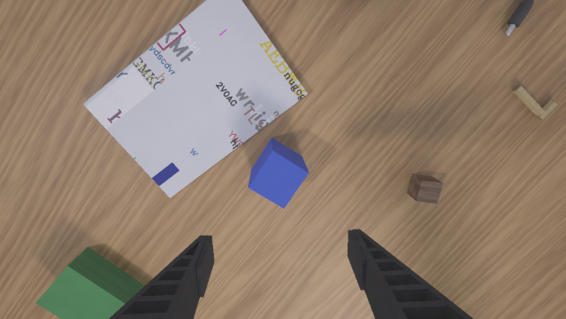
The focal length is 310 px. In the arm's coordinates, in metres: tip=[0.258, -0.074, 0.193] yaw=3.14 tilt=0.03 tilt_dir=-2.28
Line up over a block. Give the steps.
Block: at (278, 173)
Spot straight below the gripper: (275, 174)
Error right in the picture ≈ 0.003 m
Error up in the picture ≈ 0.001 m
Picture right, in the arm's axes = (cos(yaw), sin(yaw)) = (cos(3.14), sin(3.14)) = (-1.000, 0.002)
Picture up, in the arm's axes = (-sin(yaw), cos(yaw)) = (-0.002, -1.000)
Move = error right × picture right + error up × picture up = 0.003 × (-1.000, 0.002) + 0.001 × (-0.002, -1.000) = (-0.003, -0.001) m
New position = tip + move = (0.258, -0.074) + (-0.003, -0.001) = (0.255, -0.075) m
Distance to move = √((-0.003)² + (-0.001)²) = 0.003 m
Lined up before moving (within 0.02 m)? 0.003 < 0.02, so yes
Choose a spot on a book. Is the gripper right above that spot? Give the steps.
Book: at (196, 94)
Spot straight below the gripper: (275, 174)
Error right in the picture ≈ -0.069 m
Error up in the picture ≈ 0.068 m
Picture right, in the arm's axes = (cos(yaw), sin(yaw)) = (cos(3.14), sin(3.14)) = (-1.000, 0.002)
Picture up, in the arm's axes = (-sin(yaw), cos(yaw)) = (-0.002, -1.000)
Move = error right × picture right + error up × picture up = -0.069 × (-1.000, 0.002) + 0.068 × (-0.002, -1.000) = (0.069, -0.068) m
New position = tip + move = (0.258, -0.074) + (0.069, -0.068) = (0.327, -0.142) m
Distance to move = √(0.069² + (-0.068)²) = 0.097 m
Lined up (within 0.02 m)? 0.097 ≥ 0.02, so no
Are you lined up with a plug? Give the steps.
Plug: at (518, 16)
Spot straight below the gripper: (275, 174)
Error right in the picture ≈ 0.231 m
Error up in the picture ≈ 0.127 m
Picture right, in the arm's axes = (cos(yaw), sin(yaw)) = (cos(3.14), sin(3.14)) = (-1.000, 0.002)
Picture up, in the arm's axes = (-sin(yaw), cos(yaw)) = (-0.002, -1.000)
Move = error right × picture right + error up × picture up = 0.231 × (-1.000, 0.002) + 0.127 × (-0.002, -1.000) = (-0.231, -0.127) m
New position = tip + move = (0.258, -0.074) + (-0.231, -0.127) = (0.027, -0.201) m
Distance to move = √((-0.231)² + (-0.127)²) = 0.264 m
Lined up (within 0.02 m)? 0.264 ≥ 0.02, so no
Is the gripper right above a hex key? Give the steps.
Hex key: at (532, 104)
Spot straight below the gripper: (275, 174)
Error right in the picture ≈ 0.261 m
Error up in the picture ≈ 0.046 m
Picture right, in the arm's axes = (cos(yaw), sin(yaw)) = (cos(3.14), sin(3.14)) = (-1.000, 0.002)
Picture up, in the arm's axes = (-sin(yaw), cos(yaw)) = (-0.002, -1.000)
Move = error right × picture right + error up × picture up = 0.261 × (-1.000, 0.002) + 0.046 × (-0.002, -1.000) = (-0.261, -0.045) m
New position = tip + move = (0.258, -0.074) + (-0.261, -0.045) = (-0.003, -0.119) m
Distance to move = √((-0.261)² + (-0.045)²) = 0.265 m
Lined up (within 0.02 m)? 0.265 ≥ 0.02, so no
